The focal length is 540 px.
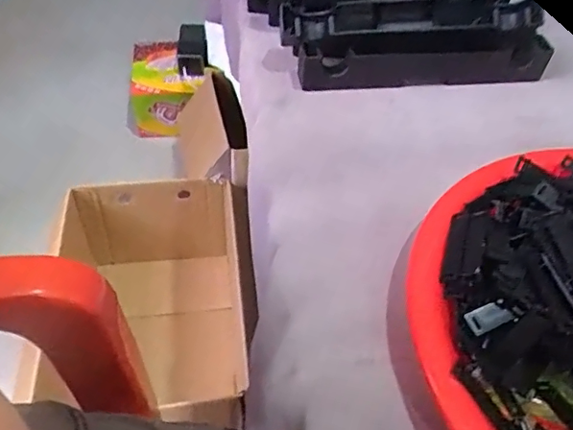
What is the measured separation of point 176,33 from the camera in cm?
196.5

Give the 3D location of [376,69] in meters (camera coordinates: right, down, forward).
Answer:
(0.070, -0.113, 0.419)

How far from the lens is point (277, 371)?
267 millimetres

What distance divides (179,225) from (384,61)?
0.564 metres

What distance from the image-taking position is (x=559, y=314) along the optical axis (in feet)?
0.752

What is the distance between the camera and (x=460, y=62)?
43.6 centimetres

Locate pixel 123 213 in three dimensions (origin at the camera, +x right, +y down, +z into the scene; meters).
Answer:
(-0.265, -0.002, 0.880)

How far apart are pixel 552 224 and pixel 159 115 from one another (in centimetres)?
100.4

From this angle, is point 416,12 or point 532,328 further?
point 416,12

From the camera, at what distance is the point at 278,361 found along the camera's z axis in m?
0.271

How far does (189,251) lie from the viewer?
0.947m

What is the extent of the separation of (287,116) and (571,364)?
9.91 inches

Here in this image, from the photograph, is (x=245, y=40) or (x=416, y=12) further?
(x=245, y=40)

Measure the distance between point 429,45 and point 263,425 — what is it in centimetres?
30.1

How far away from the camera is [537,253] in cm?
25.2

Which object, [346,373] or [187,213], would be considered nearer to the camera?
[346,373]

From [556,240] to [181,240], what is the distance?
73.5 cm

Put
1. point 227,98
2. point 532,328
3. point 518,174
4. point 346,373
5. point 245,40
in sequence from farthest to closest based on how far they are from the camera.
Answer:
1. point 227,98
2. point 245,40
3. point 518,174
4. point 346,373
5. point 532,328

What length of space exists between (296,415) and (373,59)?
27.1 cm

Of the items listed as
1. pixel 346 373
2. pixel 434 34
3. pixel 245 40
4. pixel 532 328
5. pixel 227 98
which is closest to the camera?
pixel 532 328

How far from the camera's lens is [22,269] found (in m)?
0.309

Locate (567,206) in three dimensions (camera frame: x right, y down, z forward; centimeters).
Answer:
(14.3, -0.4, 27.6)

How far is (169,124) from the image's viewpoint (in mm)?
1170
